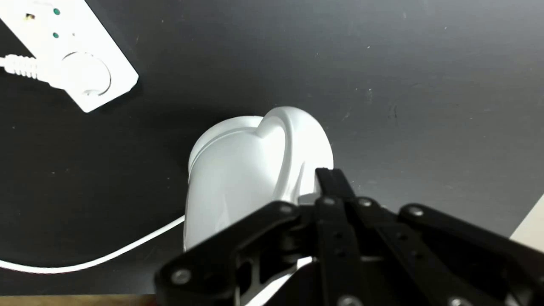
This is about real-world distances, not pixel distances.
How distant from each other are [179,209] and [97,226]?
0.332 ft

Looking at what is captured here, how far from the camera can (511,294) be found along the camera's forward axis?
93 mm

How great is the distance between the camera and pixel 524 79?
383mm

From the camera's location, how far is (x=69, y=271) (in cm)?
41.2

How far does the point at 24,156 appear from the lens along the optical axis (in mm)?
329

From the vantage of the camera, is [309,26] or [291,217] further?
[309,26]

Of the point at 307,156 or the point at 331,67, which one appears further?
the point at 331,67

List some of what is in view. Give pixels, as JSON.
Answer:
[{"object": "white cord", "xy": [127, 247]}]

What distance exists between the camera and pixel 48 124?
1.038ft

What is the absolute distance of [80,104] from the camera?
274 millimetres

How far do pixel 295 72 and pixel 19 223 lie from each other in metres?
0.366

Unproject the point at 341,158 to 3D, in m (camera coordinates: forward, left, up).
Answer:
(0.399, -0.086, -0.005)

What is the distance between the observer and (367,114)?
372 mm

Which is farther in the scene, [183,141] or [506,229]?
[506,229]

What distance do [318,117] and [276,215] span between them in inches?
10.31

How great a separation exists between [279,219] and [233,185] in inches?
5.31

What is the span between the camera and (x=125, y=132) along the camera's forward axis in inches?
13.14

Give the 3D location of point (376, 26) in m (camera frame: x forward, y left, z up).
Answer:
(0.321, -0.106, 0.132)
